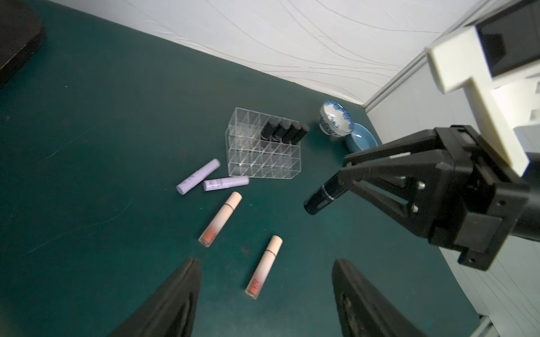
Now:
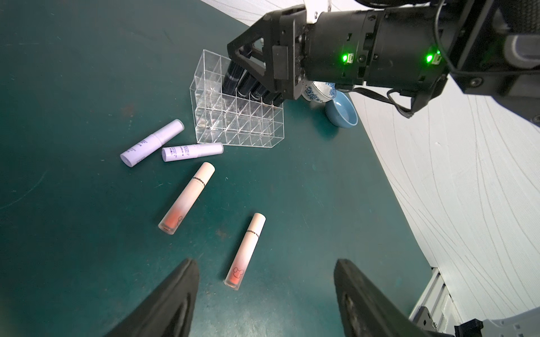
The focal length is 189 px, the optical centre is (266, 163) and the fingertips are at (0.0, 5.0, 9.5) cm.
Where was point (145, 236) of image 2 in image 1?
[190, 247]
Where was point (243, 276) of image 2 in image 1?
[261, 288]
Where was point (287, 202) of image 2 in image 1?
[304, 228]
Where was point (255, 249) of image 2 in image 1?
[272, 266]
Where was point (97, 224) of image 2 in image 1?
[160, 235]
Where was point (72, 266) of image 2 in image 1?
[144, 263]
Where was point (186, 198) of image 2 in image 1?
[218, 219]
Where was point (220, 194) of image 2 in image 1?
[245, 218]
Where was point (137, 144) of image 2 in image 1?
[188, 178]
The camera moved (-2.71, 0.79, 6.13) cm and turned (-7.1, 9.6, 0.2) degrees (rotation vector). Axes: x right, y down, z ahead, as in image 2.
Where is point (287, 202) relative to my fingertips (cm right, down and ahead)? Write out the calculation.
Match in image 1: (304, 228)
Lens distortion: small
Without the rotation = (304, 228) rotated by (7.1, -9.6, -0.2) degrees = (271, 202)
Shift in x = 271 - 287 = -16 px
Pixels from centre = 271 - 266 = 5 px
Depth = (focal length * move right - pixels from centre * move ahead) / shift = (189 * (-2.71) - 5 * 6.13) / (-16) = (-512.19 - 30.65) / (-16) = -542.84 / (-16) = 33.9 cm
Right of the camera: about 3.8 cm
Down from the camera: about 6.7 cm
From the fingertips = (right, down, depth) - fingertips = (3.8, 6.7, 33.9) - (0.0, 5.0, 9.5) = (3.8, 1.7, 24.4) cm
Between the fingers? no
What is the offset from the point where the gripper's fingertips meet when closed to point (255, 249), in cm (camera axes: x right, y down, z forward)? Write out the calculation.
Match in image 1: (272, 266)
Lens distortion: small
Without the rotation = (272, 266) rotated by (7.1, -9.6, -0.2) degrees = (241, 238)
Shift in x = 241 - 255 = -14 px
Pixels from centre = 241 - 266 = -25 px
Depth = (focal length * move right - pixels from centre * move ahead) / shift = (189 * (-2.71) - (-25) * 6.13) / (-14) = (-512.19 - (-153.25)) / (-14) = -358.94 / (-14) = 25.6 cm
Right of the camera: about -1.5 cm
Down from the camera: about 11.0 cm
From the fingertips = (right, down, depth) - fingertips = (-1.5, 11.0, 25.6) - (0.0, 5.0, 9.5) = (-1.5, 6.0, 16.1) cm
Between the fingers? no
